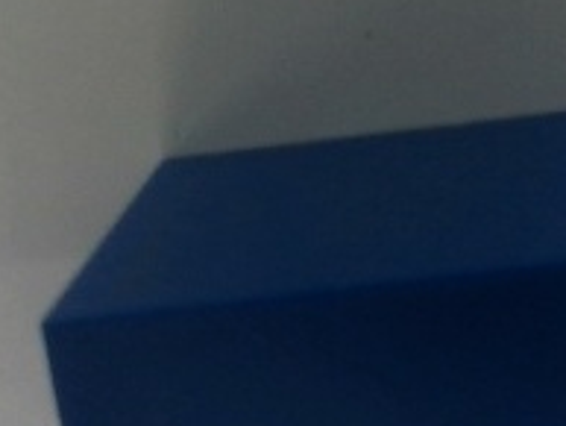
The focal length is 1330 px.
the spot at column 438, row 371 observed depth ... 98 millimeters
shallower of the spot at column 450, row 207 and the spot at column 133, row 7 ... the spot at column 450, row 207
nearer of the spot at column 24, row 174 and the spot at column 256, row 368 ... the spot at column 256, row 368
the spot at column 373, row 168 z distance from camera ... 129 millimeters
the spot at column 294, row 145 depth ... 145 millimeters
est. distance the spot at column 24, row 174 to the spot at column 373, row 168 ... 41 millimeters
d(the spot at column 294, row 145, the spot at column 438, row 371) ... 51 millimeters
